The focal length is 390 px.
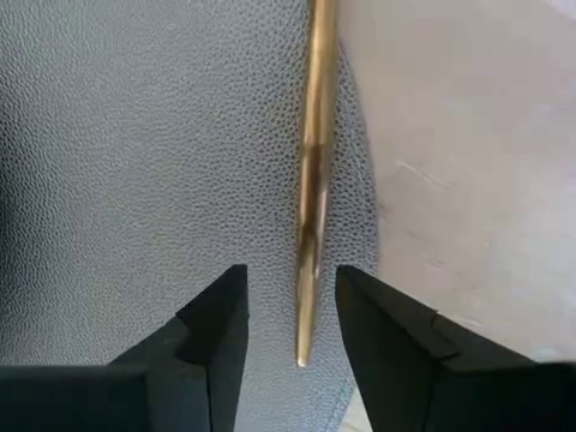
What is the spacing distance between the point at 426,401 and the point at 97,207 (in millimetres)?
114

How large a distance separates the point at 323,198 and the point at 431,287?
0.04 metres

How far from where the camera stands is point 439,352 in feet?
0.20

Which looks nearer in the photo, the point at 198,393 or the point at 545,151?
the point at 198,393

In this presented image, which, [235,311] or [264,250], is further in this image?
[264,250]

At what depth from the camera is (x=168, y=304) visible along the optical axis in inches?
5.43

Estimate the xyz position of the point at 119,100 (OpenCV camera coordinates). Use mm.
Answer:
(-52, -36, 117)

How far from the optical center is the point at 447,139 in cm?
11.1

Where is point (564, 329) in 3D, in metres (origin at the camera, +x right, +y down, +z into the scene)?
(0.085, 0.035, 0.125)

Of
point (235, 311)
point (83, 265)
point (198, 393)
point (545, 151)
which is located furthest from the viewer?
point (83, 265)

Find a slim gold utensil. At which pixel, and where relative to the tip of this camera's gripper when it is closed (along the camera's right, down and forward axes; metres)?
(312, 180), offset (0.005, -0.029, 0.005)

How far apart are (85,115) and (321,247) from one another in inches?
3.38

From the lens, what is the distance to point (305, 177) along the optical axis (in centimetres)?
11.4

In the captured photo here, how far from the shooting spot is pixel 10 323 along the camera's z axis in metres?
0.15

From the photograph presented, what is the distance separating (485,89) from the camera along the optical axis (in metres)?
0.11

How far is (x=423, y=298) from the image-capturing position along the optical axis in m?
0.13

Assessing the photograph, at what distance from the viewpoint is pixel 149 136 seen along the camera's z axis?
12.0cm

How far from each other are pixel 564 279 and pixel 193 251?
11.4 cm
